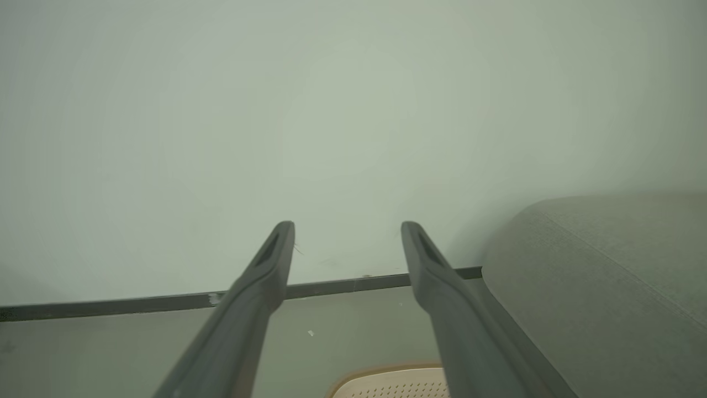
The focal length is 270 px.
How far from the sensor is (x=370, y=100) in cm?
51.2

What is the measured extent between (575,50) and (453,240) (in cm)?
51.0

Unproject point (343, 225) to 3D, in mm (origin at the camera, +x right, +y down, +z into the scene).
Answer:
(-23, 84, 661)

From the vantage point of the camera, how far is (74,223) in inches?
21.08

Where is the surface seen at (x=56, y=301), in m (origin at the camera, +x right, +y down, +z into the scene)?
(-0.724, 0.271, 0.613)

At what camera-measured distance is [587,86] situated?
0.570m

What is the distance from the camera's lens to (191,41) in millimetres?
415

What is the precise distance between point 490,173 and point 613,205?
0.811 feet

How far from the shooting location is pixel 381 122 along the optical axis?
0.539m

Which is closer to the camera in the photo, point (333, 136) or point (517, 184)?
point (333, 136)

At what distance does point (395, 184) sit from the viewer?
62.4cm

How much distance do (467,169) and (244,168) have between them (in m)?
0.493

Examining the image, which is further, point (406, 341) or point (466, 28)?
point (406, 341)

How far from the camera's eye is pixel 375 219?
67.1 centimetres

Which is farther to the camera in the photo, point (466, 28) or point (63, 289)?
point (63, 289)

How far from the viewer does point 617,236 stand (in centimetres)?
45.4

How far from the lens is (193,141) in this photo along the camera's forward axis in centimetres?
49.4

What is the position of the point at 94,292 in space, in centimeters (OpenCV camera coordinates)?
(-63.5, 24.9, 63.1)

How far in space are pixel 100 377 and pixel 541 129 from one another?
1028 millimetres

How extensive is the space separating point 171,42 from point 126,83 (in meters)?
0.105

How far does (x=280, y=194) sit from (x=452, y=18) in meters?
0.467
